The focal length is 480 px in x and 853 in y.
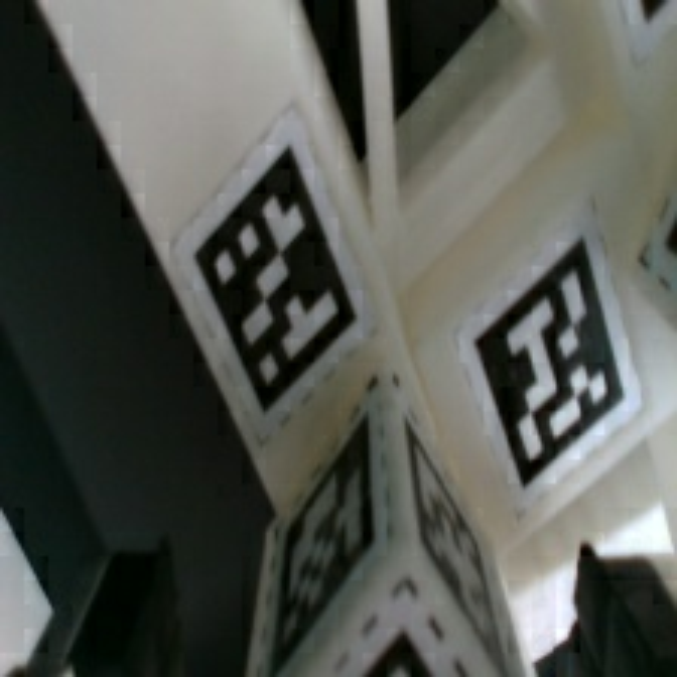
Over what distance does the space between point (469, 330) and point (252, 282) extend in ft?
0.123

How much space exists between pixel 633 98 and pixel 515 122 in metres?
0.017

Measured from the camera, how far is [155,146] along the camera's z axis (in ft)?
0.249

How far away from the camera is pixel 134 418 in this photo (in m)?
0.166

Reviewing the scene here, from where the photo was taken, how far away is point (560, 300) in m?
0.081

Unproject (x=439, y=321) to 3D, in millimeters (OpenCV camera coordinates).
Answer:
(17, -1, 82)

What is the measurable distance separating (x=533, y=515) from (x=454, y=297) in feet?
0.096

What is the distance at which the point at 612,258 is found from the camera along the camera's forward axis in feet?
0.260

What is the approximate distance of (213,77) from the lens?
7.4cm

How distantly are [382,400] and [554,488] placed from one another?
36 millimetres

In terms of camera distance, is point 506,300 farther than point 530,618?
No

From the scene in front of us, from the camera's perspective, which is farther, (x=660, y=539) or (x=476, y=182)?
(x=660, y=539)

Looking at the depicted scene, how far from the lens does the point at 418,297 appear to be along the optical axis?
0.087 m

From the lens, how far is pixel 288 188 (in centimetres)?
7.7

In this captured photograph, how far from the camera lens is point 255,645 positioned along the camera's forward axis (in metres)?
0.075

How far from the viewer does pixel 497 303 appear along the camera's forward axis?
0.081 metres

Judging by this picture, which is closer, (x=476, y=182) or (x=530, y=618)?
(x=476, y=182)

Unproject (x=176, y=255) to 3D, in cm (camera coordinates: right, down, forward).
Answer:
(-2.8, -0.7, 8.0)

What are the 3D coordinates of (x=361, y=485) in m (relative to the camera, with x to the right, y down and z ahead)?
(0.003, 0.013, 0.071)

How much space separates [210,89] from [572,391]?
68 mm
